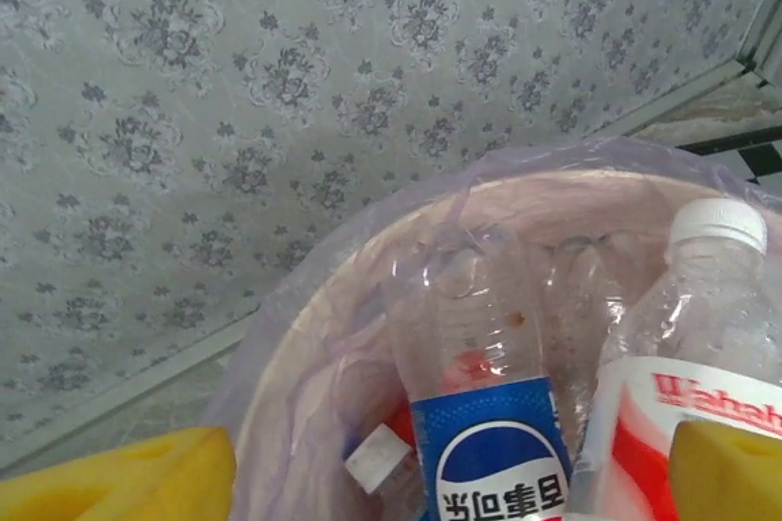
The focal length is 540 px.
After rotating the photo 90 degrees clockwise, is the white-capped red-label bottle at pixel (707, 376) lower or higher than the blue-label bottle at pixel (484, 376)?
=> lower
If this photo were printed on thin paper, held up to a light and viewed from the back, on which side would the white-capped red-label bottle at pixel (707, 376) be: left or right?
=> left
